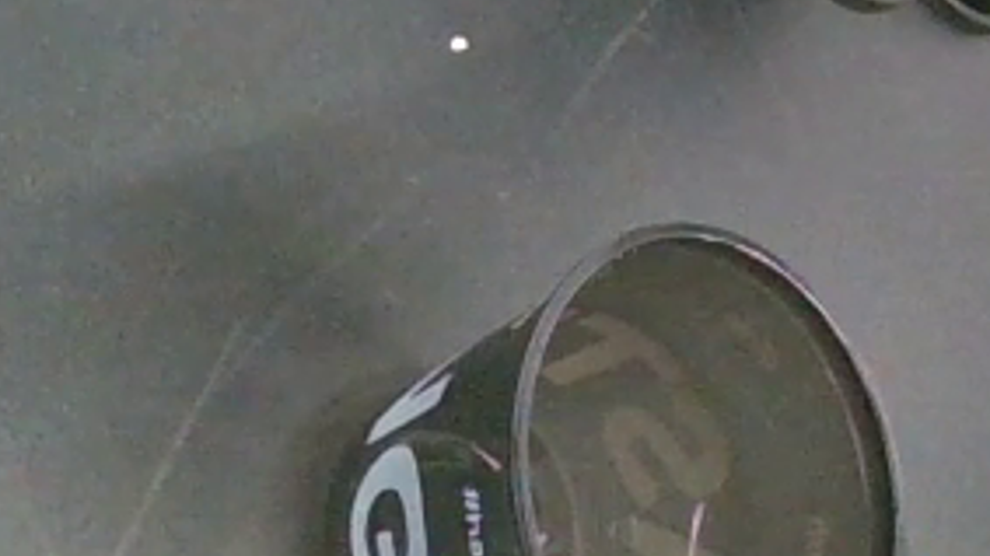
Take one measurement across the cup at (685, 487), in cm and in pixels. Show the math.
Actual span: about 9.9 cm
Opposite edges: (385, 412), (897, 540)
Span in pixels = sqrt((897 - 385)^2 + (540 - 412)^2) = 528 px
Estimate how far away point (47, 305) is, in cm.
26.4
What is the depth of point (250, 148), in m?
0.30
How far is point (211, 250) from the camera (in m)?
0.29
